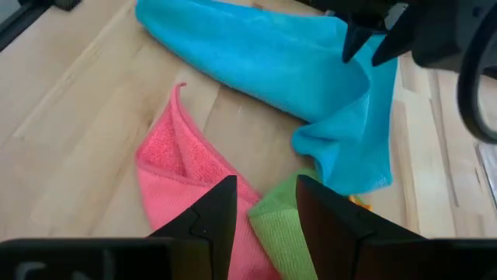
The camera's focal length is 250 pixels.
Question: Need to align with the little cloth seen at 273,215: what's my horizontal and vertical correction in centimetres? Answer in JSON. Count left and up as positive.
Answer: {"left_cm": -0.8, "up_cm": -5.4}

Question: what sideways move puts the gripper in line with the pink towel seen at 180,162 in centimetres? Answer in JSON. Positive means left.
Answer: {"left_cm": 6.5}

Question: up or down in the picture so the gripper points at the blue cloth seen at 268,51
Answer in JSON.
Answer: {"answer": "up"}

